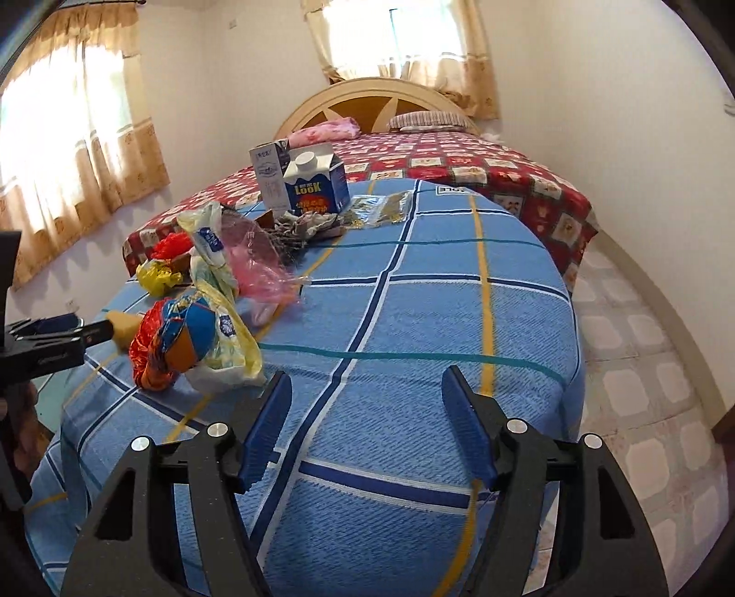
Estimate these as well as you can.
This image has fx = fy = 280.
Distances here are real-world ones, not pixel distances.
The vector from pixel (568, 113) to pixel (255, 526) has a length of 2.47 m.
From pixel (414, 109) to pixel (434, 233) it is 2.36 m.
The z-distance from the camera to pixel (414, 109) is 2.01 m.
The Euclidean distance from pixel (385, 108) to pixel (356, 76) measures 0.44 m.
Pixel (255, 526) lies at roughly 0.08 m from the camera.
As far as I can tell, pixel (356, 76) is 1.95 m from the camera.
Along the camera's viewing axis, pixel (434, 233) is 0.29 m out.
